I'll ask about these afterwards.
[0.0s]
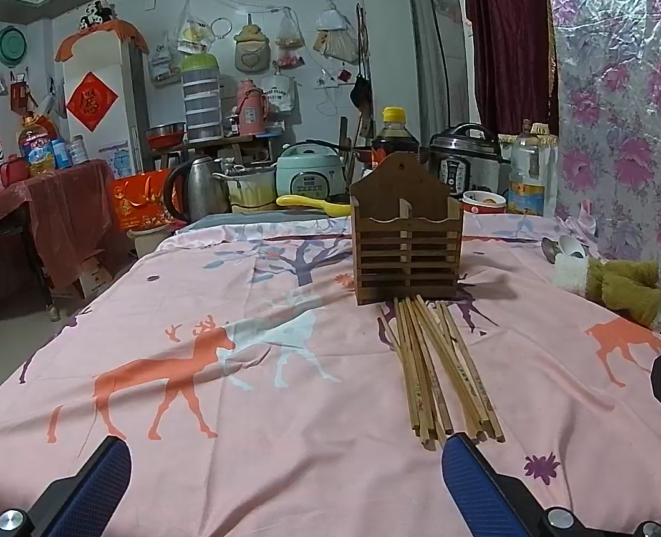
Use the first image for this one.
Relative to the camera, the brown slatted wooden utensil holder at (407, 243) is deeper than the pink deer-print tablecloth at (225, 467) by 24.3 cm.
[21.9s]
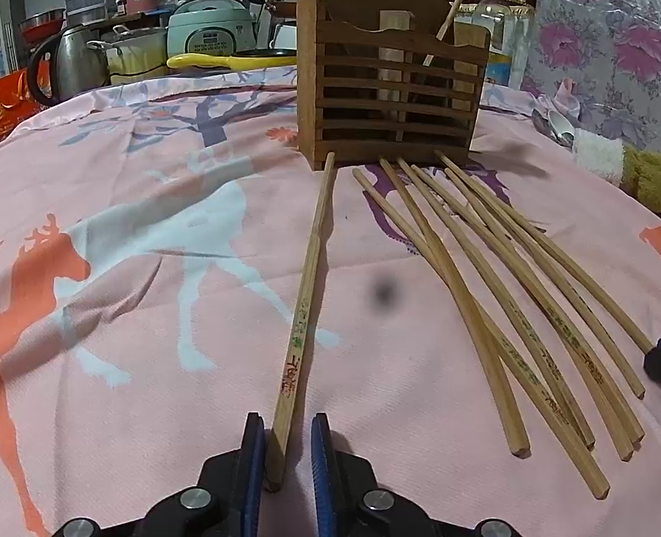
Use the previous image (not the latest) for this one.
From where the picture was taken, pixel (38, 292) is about 200.3 cm away.
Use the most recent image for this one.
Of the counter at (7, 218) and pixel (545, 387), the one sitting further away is the counter at (7, 218).
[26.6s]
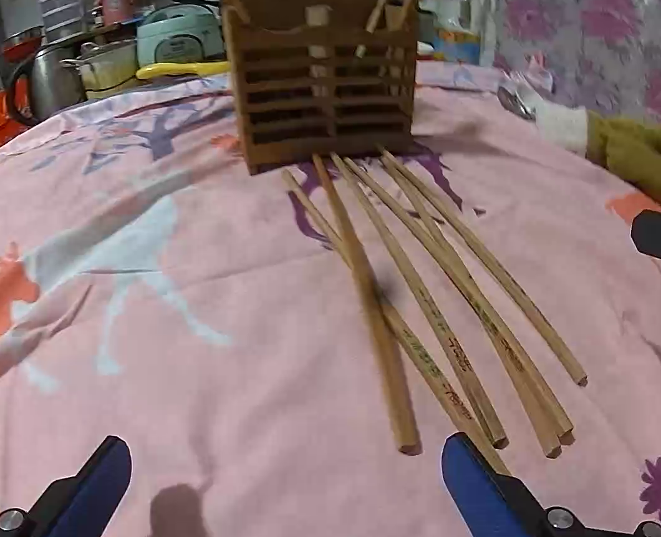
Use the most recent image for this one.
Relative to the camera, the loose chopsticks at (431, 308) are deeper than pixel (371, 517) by 7.4 cm.
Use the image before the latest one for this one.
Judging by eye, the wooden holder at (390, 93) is 27.3 cm from the camera.
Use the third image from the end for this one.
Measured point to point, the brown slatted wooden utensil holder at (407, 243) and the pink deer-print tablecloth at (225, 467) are 35.3 cm apart.
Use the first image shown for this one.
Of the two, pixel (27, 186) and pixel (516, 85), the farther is pixel (27, 186).
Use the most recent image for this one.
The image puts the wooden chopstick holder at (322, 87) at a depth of 27.7 cm.
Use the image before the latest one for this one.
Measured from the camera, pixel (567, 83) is 62.5 cm away.
